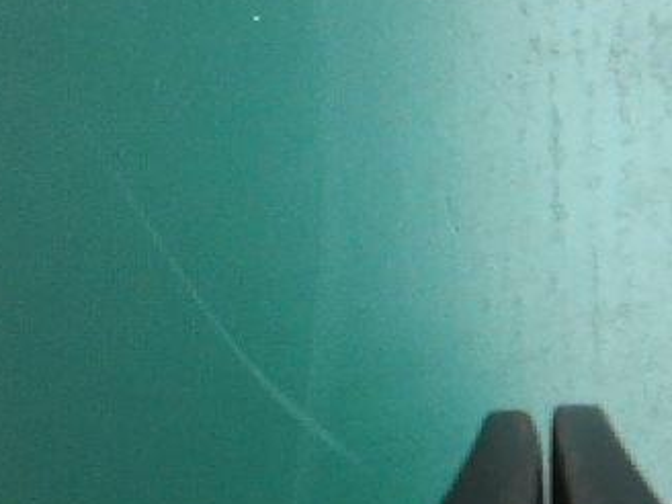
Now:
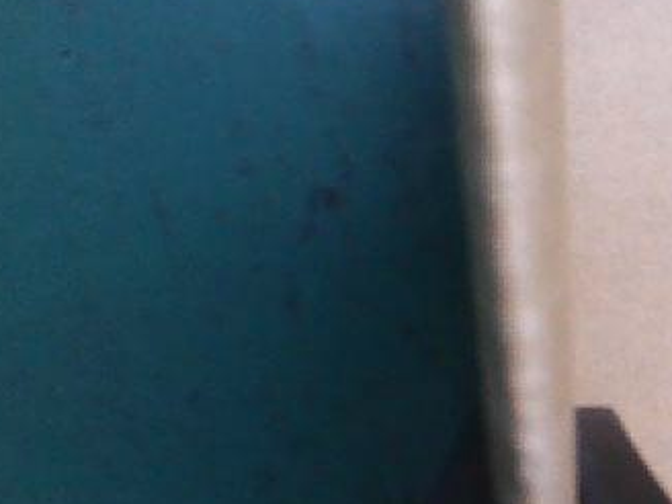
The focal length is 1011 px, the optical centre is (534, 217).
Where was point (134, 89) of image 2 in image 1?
out of view
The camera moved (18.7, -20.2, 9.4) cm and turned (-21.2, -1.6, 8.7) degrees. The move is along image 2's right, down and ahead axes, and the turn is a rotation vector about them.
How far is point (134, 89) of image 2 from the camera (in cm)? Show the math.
Match in image 1: out of view, so can't triangulate
Depth ~ 16.6 cm
